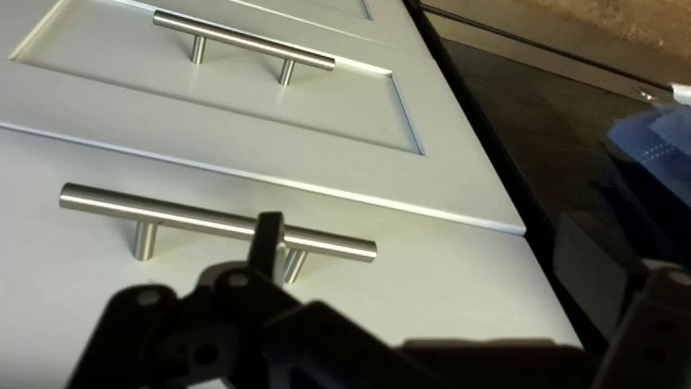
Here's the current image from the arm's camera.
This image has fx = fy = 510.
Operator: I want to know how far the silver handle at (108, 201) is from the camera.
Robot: 0.215 metres.
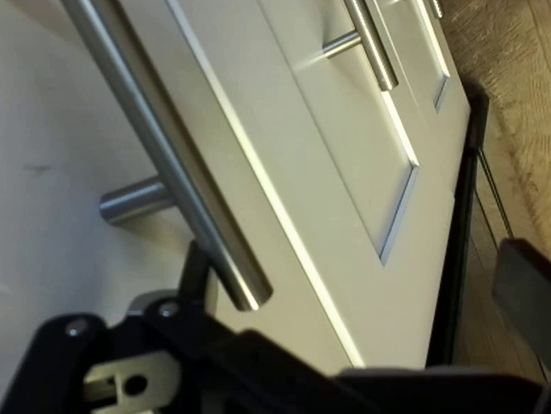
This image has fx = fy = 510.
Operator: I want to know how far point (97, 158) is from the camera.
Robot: 0.150 metres.
